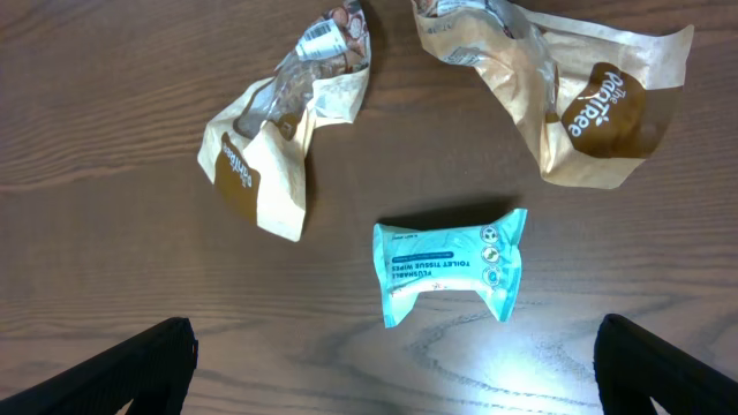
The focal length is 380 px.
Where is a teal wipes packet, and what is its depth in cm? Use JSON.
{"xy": [462, 258], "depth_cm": 27.6}
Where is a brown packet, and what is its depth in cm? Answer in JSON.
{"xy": [582, 78], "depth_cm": 25.8}
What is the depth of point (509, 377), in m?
0.312
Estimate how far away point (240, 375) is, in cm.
38.8
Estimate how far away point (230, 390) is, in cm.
39.3
